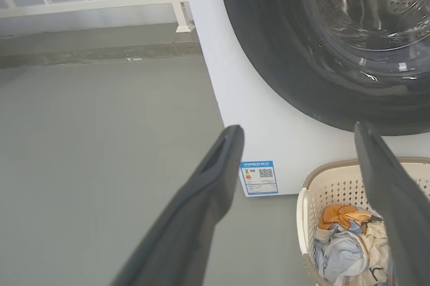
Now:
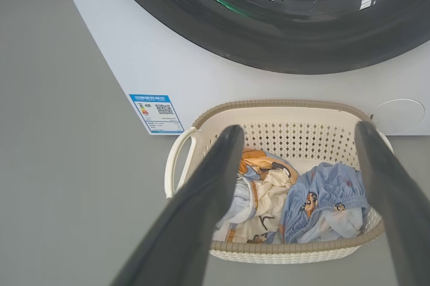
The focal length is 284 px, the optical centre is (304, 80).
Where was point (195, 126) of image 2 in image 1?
[306, 187]
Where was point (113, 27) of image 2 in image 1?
[240, 108]
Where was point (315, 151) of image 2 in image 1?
hidden
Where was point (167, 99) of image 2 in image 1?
[271, 164]
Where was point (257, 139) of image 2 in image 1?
[353, 194]
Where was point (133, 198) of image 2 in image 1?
[243, 260]
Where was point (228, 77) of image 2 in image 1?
[326, 141]
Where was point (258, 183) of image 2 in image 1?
[363, 236]
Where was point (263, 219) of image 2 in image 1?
[373, 270]
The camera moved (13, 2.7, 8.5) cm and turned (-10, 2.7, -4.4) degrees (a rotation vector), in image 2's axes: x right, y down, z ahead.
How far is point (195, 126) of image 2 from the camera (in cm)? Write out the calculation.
Same point in image 1: (306, 187)
Lens distortion: small
Corrected for the turn = (306, 187) rotated by (10, -2.7, 4.4) degrees = (287, 133)
Shift in x = 287 − 195 = 92 px
Pixels from centre = 287 − 304 = -17 px
Depth = (focal length × move right − pixels from centre × move ahead) ÷ shift = (284 × 13 − (-17) × 8.5) ÷ 92 = (3692 − (-144.5)) ÷ 92 = 3836.5 ÷ 92 = 41.7 cm
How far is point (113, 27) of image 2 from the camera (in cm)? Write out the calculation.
Same point in image 1: (240, 108)
Lens distortion: small
Corrected for the turn = (240, 108) rotated by (10, -2.7, 4.4) degrees = (226, 53)
Shift in x = 226 − 113 = 113 px
Pixels from centre = 226 − 304 = -78 px
Depth = (focal length × move right − pixels from centre × move ahead) ÷ shift = (284 × 13 − (-78) × 8.5) ÷ 113 = (3692 − (-663)) ÷ 113 = 4355 ÷ 113 = 38.5 cm
